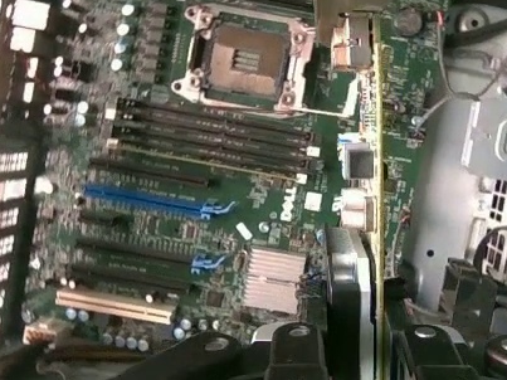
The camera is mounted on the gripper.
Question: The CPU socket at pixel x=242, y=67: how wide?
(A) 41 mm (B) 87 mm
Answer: B

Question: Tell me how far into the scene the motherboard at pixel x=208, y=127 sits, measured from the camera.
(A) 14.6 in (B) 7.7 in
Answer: A

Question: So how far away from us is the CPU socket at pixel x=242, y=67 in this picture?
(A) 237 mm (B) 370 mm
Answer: B

